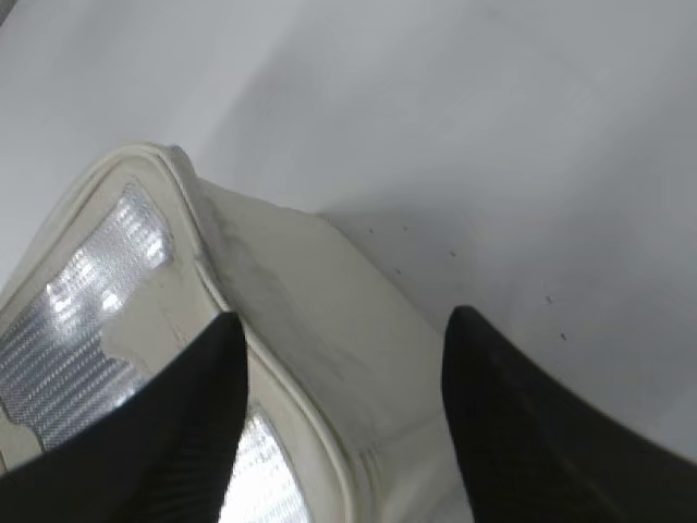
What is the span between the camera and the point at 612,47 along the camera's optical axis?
0.245 meters

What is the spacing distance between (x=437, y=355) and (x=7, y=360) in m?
0.173

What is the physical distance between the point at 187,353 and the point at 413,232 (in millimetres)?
195

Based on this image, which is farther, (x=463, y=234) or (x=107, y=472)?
(x=463, y=234)

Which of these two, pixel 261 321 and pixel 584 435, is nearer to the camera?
pixel 584 435

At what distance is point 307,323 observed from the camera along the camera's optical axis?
0.540 feet

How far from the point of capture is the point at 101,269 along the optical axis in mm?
191

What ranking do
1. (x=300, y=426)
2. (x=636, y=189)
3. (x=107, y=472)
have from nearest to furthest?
(x=107, y=472) → (x=300, y=426) → (x=636, y=189)

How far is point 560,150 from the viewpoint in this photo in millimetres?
249

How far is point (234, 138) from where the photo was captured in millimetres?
350

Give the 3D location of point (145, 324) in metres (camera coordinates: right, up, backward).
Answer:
(-0.067, -0.027, -0.175)

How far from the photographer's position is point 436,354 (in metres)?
0.233

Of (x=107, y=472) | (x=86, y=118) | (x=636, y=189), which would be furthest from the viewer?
(x=86, y=118)

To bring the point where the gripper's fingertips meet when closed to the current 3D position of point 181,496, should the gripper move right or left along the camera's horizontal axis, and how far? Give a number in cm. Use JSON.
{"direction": "left", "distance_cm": 2.4}

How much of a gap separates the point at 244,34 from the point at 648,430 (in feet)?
1.052

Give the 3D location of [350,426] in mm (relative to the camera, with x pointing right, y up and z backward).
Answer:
(0, -47, -136)

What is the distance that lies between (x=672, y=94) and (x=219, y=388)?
22.6 centimetres

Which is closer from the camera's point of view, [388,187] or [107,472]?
[107,472]

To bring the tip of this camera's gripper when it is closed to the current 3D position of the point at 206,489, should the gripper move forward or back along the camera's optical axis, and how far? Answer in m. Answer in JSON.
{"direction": "back", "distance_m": 0.029}

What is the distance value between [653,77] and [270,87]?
0.702 ft

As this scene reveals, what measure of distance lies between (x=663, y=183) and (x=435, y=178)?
0.102m

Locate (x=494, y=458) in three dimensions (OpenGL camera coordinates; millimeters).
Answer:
(23, -35, -88)

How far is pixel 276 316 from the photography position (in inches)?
6.03

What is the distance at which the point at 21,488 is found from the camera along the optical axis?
0.201 ft

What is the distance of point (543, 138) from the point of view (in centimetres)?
25.4

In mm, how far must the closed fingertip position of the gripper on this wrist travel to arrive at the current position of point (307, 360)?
29

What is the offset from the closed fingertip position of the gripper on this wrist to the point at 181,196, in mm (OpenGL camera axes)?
(-52, 40, -47)
